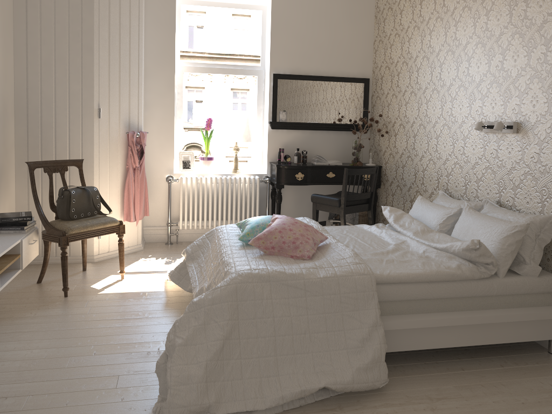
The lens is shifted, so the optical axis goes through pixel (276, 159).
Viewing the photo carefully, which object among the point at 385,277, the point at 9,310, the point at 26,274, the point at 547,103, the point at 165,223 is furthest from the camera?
the point at 165,223

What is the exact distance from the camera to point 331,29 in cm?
499

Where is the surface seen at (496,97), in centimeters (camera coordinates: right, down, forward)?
(145, -41, 313)

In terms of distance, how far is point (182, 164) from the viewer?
4825 mm

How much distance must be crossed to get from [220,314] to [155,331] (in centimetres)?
84

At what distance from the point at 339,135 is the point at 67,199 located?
2.82 meters

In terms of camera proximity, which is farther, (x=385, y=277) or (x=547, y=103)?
(x=547, y=103)

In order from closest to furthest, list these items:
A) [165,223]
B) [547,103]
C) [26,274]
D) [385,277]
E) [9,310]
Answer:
[385,277], [547,103], [9,310], [26,274], [165,223]

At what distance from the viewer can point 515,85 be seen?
116 inches

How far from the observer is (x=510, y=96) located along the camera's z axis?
2.99 metres

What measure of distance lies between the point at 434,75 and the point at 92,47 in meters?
2.82

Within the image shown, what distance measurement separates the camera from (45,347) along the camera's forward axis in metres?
2.51

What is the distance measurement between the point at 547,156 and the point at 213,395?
2175 mm

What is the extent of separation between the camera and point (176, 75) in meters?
4.96

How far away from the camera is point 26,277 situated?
11.8 feet

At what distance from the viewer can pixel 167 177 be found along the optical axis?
4754 millimetres

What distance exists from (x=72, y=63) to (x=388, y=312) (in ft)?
10.2

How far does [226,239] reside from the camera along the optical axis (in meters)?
2.91

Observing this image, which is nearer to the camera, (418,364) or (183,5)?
(418,364)

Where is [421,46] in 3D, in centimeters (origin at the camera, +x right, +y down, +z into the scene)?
(125, -97, 409)

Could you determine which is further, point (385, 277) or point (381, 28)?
point (381, 28)

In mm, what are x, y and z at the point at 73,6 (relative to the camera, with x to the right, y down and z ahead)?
(-1651, -1244, 3869)

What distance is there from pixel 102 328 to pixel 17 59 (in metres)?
2.33
